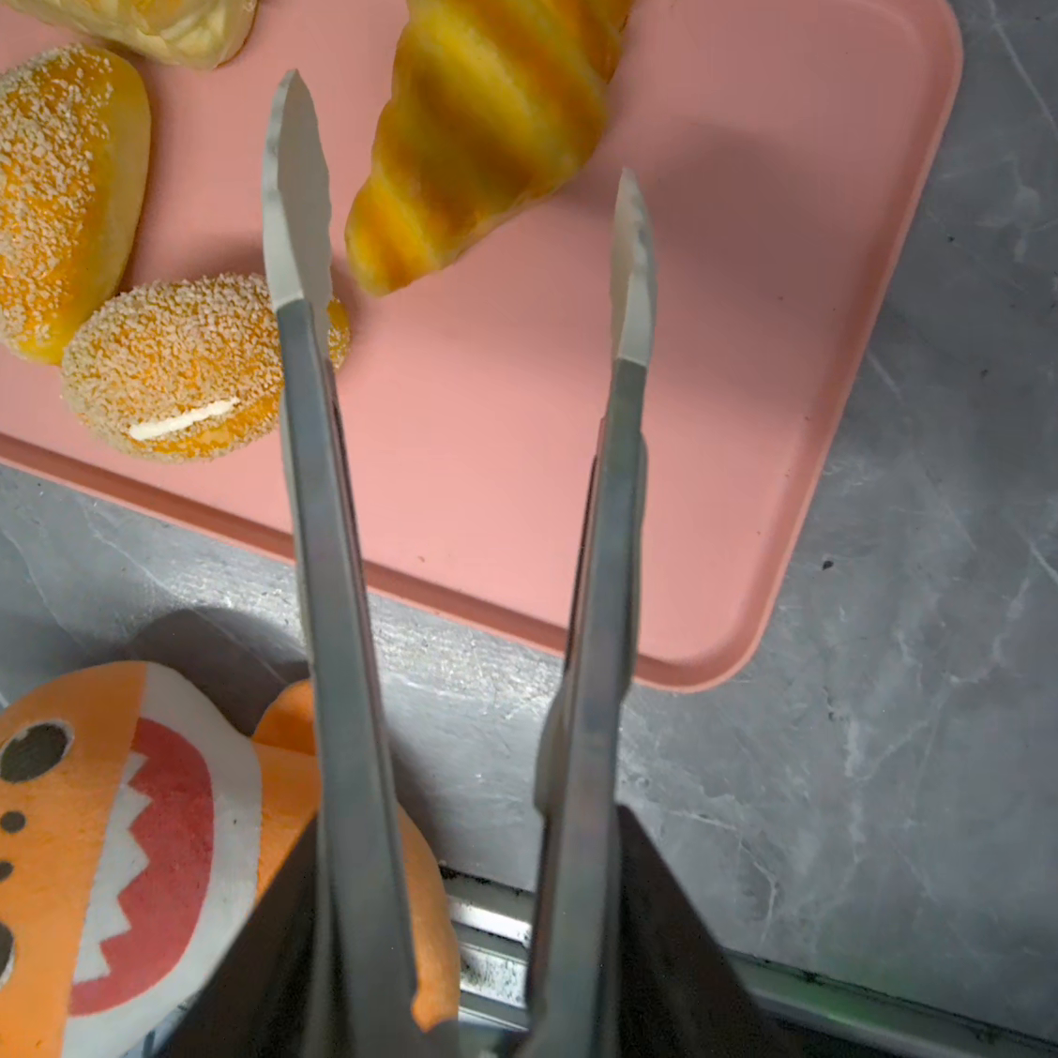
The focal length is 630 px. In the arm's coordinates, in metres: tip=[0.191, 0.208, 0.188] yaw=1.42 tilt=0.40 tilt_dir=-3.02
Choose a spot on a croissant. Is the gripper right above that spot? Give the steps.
Croissant: pixel (488, 97)
Going straight down, the gripper lands at: (508, 563)
Offset right in the image ≈ -0.006 m
Offset up in the image ≈ 0.157 m
Image right, in the arm's axes = (cos(yaw), sin(yaw)) = (cos(1.42), sin(1.42)) = (0.150, 0.989)
Image up, in the arm's axes = (-sin(yaw), cos(yaw)) = (-0.989, 0.150)
Move = offset right * image right + offset up * image up = -0.006 * (0.150, 0.989) + 0.157 * (-0.989, 0.150) = (-0.156, 0.018) m
New position = tip + move = (0.191, 0.208) + (-0.156, 0.018) = (0.035, 0.226) m
Length of the move = sqrt((-0.156)^2 + 0.018^2) = 0.157 m
Lined up (within 0.02 m)? 0.157 >= 0.02, so no
